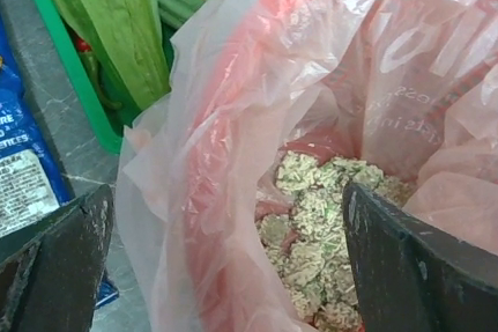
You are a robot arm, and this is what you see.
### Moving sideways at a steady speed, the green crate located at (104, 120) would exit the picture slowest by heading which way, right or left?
right

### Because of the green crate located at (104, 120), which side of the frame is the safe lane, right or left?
right

